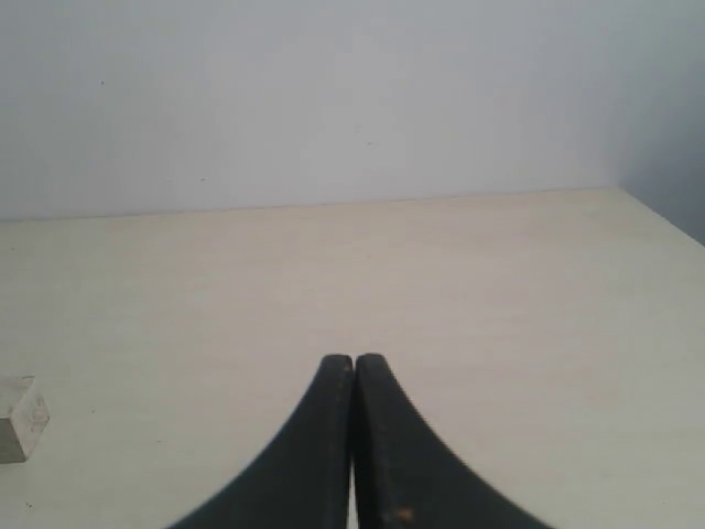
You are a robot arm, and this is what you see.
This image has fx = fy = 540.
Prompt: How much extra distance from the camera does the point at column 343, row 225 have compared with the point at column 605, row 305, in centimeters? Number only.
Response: 15.7

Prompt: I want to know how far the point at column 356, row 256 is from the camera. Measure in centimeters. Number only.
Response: 58.5

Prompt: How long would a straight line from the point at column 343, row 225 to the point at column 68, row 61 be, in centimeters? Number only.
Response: 35.2

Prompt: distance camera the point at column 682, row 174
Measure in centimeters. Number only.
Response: 73.4

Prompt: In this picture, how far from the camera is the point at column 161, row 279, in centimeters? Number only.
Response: 55.1

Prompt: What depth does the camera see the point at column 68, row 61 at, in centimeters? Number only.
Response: 60.0

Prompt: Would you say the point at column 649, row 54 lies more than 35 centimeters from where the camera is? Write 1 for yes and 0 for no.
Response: 1

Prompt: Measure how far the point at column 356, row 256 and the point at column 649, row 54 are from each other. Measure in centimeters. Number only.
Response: 42.4

